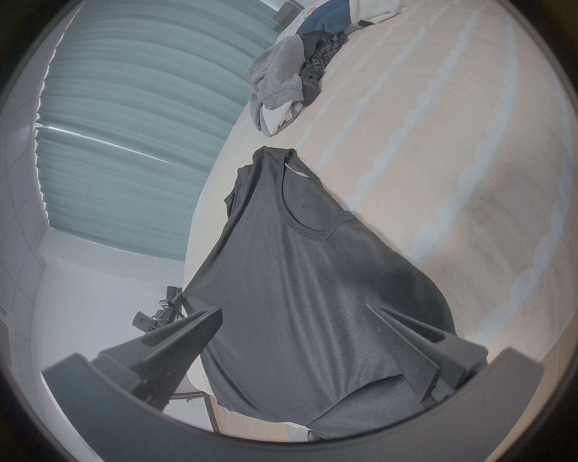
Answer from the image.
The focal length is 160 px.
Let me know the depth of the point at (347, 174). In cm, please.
15.7 cm.
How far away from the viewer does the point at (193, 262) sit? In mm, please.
763 mm.
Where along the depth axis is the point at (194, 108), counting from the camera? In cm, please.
98.5 cm.
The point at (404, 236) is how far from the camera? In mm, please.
103 mm.
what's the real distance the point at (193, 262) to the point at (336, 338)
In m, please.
0.859 m.
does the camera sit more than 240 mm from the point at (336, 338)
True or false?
False.
